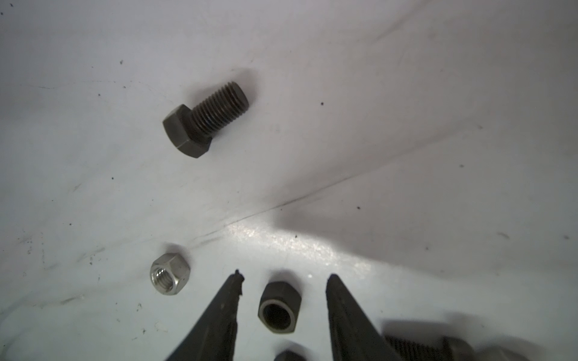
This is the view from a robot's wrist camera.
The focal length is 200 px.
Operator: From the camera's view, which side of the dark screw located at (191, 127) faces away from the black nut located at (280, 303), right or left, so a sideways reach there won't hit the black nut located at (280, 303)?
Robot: Left
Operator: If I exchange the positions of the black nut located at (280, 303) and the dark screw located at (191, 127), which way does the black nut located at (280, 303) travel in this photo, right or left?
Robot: Left
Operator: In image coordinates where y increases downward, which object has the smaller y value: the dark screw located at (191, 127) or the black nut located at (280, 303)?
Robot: The dark screw
